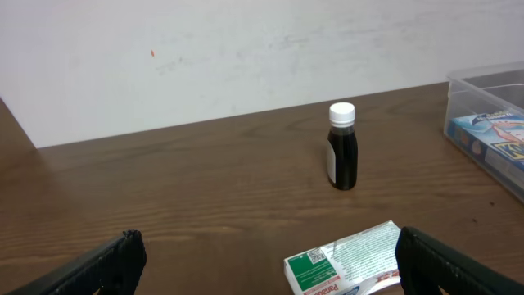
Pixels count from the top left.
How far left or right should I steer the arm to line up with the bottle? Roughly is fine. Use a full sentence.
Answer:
The lateral shift required before the jaws line up with the bottle is 4 inches right.
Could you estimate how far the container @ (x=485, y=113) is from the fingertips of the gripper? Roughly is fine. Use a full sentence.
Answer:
The container @ (x=485, y=113) is located 15 inches from the end effector's fingertips.
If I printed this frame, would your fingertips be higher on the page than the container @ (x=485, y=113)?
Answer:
No.
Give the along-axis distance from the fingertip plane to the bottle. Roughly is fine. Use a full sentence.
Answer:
The approach depth from the fingertips to the bottle is about 9 inches.
